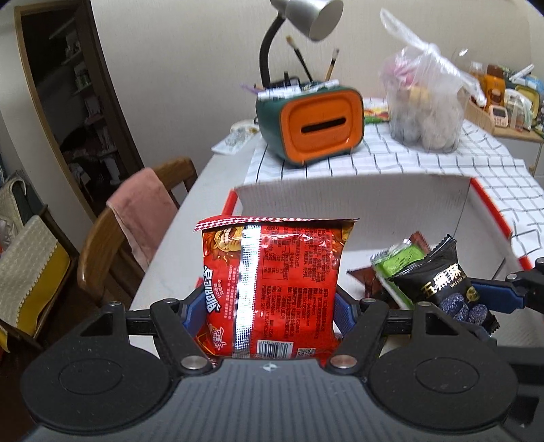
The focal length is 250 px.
The distance between the lens and the red snack bag at (272,289) is thirteen centimetres.
Weighing the desk at (176,251) against the pink towel at (142,210) for camera distance, the nearer is the desk.
The scene depth at the orange-fronted green tissue box at (312,125) is forty-four centimetres.
Of the green packet at (397,262) and the wooden chair at (101,245), the one in front from the camera's view is the green packet.
From the lens, the point at (249,192) is about twenty-seven centimetres away.
